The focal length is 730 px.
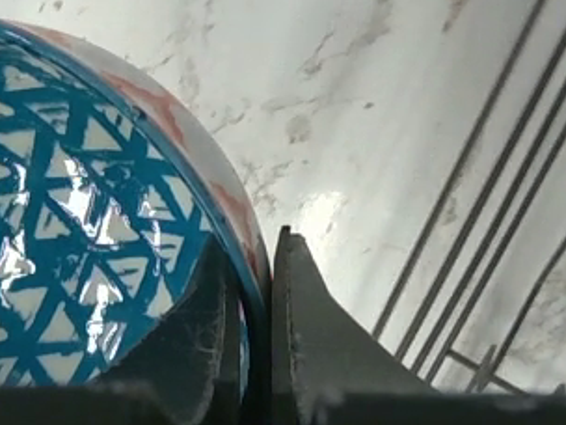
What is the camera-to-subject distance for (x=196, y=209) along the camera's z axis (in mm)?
161

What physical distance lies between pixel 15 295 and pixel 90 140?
0.151 feet

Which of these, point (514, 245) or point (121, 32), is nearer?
point (514, 245)

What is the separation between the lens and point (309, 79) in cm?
35.2

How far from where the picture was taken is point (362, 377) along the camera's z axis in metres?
0.080

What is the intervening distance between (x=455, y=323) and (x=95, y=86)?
0.866 ft

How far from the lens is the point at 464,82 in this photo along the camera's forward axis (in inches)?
12.80

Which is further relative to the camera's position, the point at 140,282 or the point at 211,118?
the point at 211,118

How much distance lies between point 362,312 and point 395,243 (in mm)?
38

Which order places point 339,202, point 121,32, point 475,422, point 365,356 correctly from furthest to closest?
point 121,32 → point 339,202 → point 365,356 → point 475,422

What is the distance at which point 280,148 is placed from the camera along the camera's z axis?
1.190ft

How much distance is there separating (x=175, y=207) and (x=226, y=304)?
0.207 ft

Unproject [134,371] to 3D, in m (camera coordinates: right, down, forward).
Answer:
(-0.016, 0.018, 0.082)

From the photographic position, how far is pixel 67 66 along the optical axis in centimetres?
11.0

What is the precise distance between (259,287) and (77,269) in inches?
3.19

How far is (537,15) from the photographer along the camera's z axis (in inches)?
12.20

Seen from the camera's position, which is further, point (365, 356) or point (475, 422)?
point (365, 356)

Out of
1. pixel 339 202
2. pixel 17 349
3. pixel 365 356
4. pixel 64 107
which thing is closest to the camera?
pixel 365 356

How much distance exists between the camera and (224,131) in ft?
1.226

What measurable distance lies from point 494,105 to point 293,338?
25.4cm

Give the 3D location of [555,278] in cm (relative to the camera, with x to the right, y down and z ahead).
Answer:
(11.9, 2.8, 32.1)

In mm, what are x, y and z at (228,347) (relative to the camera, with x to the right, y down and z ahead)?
(-7, 16, 91)

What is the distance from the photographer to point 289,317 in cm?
9.9
